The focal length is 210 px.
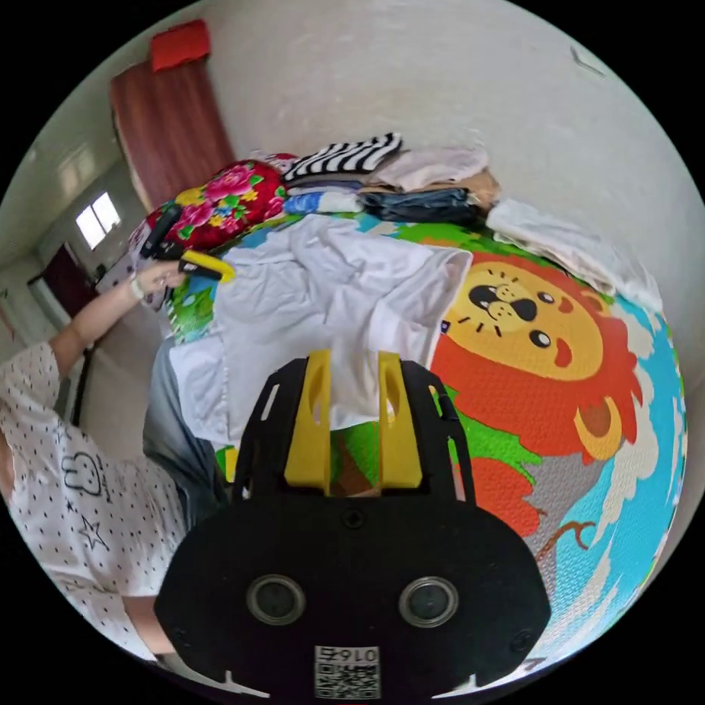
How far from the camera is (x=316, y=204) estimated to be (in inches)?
32.01

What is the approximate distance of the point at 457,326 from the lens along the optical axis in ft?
1.021

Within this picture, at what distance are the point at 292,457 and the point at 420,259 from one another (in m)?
0.412

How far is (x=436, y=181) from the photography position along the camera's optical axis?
1.568 ft

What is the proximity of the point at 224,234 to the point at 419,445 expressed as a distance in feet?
3.985

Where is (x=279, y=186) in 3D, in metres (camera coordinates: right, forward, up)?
(-0.407, 0.956, 0.923)

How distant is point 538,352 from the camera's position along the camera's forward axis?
24.9 cm

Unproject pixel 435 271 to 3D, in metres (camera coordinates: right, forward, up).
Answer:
(0.151, 0.362, 0.149)

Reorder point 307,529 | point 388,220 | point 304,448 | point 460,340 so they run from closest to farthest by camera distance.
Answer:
point 307,529
point 304,448
point 460,340
point 388,220

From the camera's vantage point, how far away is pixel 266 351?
34.8cm

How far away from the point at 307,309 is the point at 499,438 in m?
0.365

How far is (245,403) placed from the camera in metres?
0.296

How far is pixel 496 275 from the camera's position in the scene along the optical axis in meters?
0.375

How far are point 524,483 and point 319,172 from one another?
3.578ft

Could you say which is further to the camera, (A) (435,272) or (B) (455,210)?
(B) (455,210)

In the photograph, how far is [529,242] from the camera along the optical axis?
1.241ft

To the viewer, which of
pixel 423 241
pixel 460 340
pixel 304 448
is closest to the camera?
pixel 304 448

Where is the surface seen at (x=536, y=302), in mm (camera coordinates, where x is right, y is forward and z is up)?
(345, 309, 94)

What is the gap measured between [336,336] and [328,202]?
2.492 ft

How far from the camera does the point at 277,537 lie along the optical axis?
0.129ft

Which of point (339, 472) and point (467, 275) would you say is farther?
point (467, 275)

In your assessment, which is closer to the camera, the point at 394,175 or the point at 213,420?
the point at 213,420

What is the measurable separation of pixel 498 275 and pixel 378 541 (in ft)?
1.636
